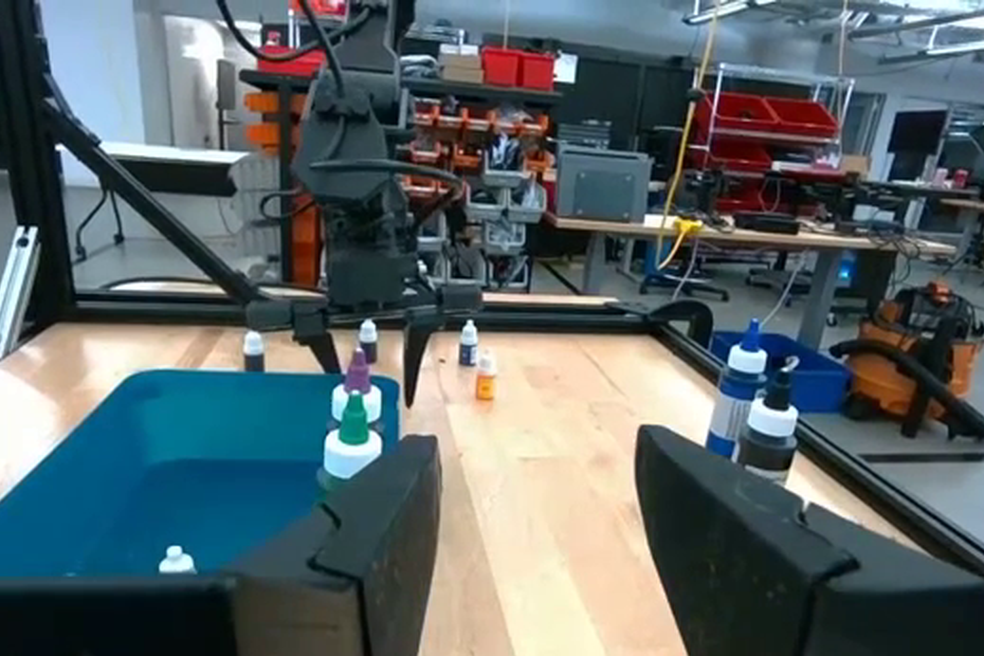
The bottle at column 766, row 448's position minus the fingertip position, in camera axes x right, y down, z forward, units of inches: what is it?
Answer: [6.6, 1.8, 10.6]
